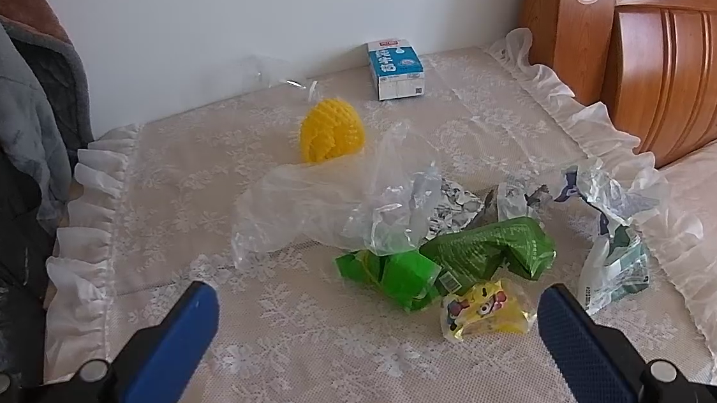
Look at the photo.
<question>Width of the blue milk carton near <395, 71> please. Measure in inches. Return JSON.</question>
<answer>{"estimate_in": 2.7}</answer>
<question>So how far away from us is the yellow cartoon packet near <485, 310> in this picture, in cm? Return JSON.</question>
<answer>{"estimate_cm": 29.1}</answer>
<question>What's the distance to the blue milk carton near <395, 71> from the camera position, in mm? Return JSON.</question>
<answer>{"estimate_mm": 506}</answer>
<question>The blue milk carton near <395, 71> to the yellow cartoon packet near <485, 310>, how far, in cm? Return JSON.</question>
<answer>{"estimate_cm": 33.5}</answer>
